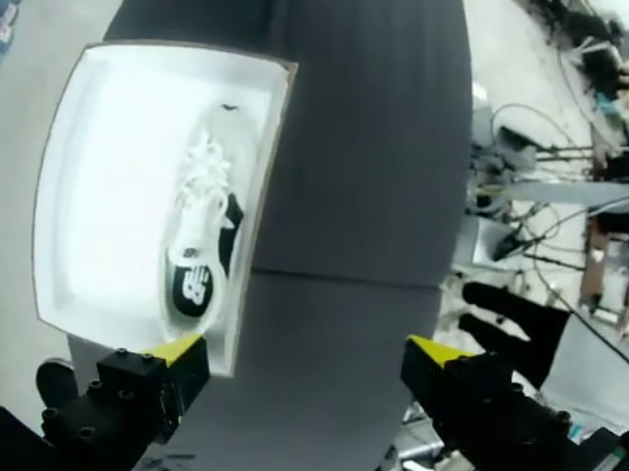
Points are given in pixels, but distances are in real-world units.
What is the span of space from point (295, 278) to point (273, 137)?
0.679 ft

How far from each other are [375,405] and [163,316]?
441mm

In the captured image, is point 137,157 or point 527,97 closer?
point 137,157

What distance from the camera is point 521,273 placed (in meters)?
1.568

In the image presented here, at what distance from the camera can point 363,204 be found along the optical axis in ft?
1.364

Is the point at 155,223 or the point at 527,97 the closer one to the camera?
the point at 155,223

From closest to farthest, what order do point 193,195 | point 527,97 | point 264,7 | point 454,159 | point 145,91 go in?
1. point 193,195
2. point 145,91
3. point 264,7
4. point 454,159
5. point 527,97

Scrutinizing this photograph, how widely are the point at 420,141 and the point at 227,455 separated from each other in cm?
71.2

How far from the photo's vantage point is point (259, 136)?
0.357 m

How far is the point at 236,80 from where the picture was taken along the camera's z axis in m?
0.334

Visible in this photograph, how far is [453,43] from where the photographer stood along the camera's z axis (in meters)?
0.431

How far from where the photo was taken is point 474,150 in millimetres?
1128

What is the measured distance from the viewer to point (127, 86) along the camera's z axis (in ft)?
0.977

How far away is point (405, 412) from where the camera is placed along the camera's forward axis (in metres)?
0.504

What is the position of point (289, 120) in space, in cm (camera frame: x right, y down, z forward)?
(-3.6, -16.6, 37.2)

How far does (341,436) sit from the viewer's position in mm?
469

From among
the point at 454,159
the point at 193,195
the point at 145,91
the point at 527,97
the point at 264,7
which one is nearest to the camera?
the point at 193,195

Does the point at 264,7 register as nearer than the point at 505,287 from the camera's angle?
Yes

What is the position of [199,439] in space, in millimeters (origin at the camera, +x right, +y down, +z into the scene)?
(-222, 395, 391)

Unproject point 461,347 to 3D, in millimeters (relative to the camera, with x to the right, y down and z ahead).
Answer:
(938, 712, 1473)

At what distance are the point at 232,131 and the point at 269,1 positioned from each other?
273 millimetres

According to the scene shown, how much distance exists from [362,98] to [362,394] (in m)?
0.529

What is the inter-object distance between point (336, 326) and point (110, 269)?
0.366m
